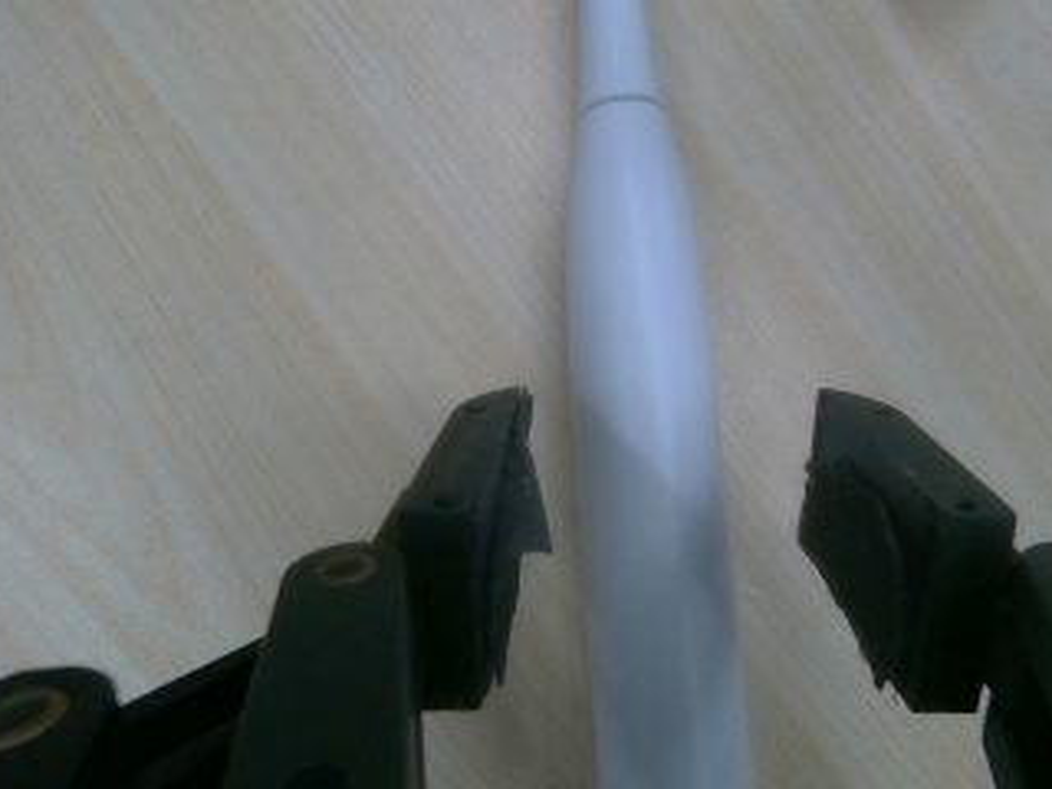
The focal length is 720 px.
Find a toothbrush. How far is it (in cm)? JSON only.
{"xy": [659, 609], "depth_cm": 11.3}
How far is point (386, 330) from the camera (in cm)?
13.4
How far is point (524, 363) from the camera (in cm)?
13.5
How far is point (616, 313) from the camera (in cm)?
12.0
